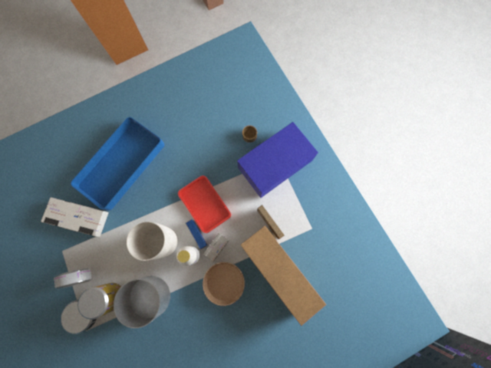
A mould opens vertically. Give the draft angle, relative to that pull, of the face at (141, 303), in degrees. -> 90°
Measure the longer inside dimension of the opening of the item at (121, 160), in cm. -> 25.8 cm
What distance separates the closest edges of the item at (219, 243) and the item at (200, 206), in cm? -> 1.9 cm
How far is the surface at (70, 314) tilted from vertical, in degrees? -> 90°
